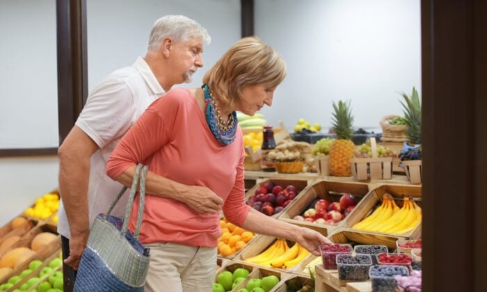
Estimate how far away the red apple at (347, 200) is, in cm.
385.7
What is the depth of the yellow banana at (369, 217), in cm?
354.6
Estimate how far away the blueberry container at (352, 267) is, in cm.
215.0
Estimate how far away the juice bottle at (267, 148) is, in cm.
464.5
